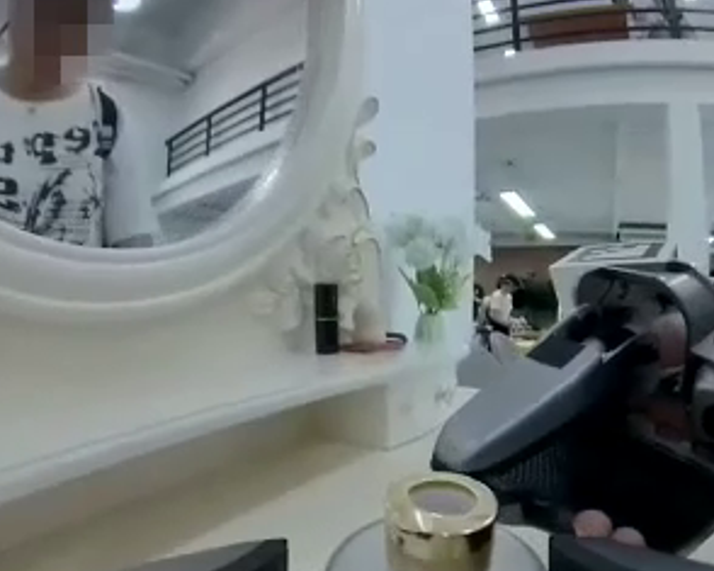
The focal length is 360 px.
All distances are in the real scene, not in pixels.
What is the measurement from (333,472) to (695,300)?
297mm

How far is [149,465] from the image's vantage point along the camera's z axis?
0.26 metres

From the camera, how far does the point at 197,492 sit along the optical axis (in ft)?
0.86

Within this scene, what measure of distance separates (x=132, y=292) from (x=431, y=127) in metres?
0.64

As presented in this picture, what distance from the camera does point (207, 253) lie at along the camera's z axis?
0.998 feet

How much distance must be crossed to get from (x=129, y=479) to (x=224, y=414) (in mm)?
134

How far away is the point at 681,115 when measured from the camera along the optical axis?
74.04 inches

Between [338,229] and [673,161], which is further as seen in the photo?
[673,161]

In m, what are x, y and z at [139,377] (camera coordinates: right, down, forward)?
(-0.170, 0.064, 0.264)

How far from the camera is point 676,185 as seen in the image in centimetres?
191.4

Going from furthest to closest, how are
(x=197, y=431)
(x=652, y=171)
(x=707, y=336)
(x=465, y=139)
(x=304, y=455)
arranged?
(x=652, y=171) → (x=465, y=139) → (x=304, y=455) → (x=197, y=431) → (x=707, y=336)

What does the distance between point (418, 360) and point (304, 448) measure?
0.493ft

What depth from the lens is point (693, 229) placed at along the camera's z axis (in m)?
1.82

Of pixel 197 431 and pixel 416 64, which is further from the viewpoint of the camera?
pixel 416 64

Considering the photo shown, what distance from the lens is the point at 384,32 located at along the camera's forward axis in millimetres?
548

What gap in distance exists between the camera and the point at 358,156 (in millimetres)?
476

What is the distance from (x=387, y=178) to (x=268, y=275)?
272mm

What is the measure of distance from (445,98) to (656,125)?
2734mm

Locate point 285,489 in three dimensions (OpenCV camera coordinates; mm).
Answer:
(-63, 163, 269)

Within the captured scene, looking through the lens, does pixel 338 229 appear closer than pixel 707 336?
No

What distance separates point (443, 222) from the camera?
1.671ft

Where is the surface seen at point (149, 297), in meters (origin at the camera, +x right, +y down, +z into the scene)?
(-0.153, 0.005, 0.263)

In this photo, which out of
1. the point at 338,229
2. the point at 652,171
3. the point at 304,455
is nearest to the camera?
the point at 304,455
